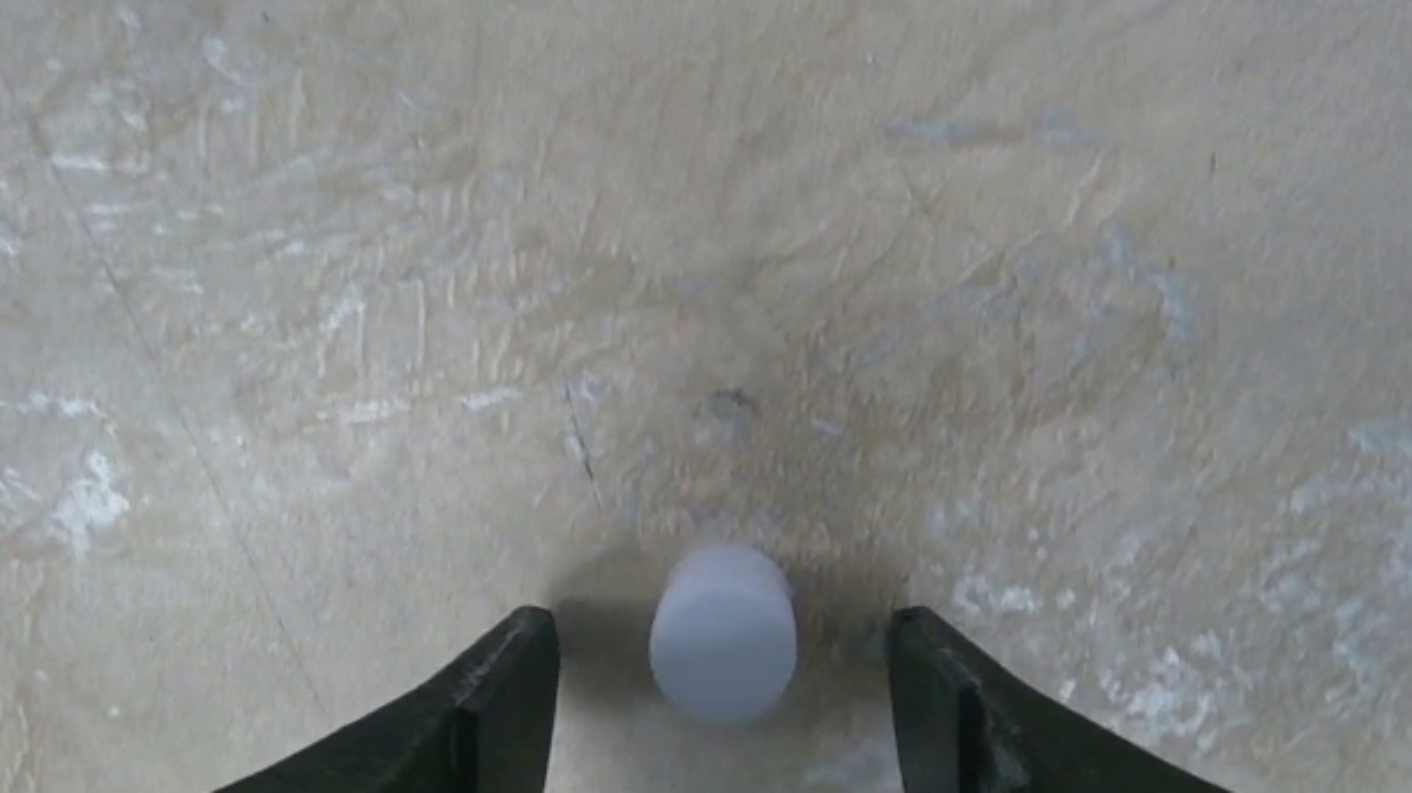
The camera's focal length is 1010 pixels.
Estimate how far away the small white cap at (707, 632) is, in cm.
13.1
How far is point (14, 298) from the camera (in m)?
0.143
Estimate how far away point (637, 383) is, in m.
0.145
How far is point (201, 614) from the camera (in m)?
0.155
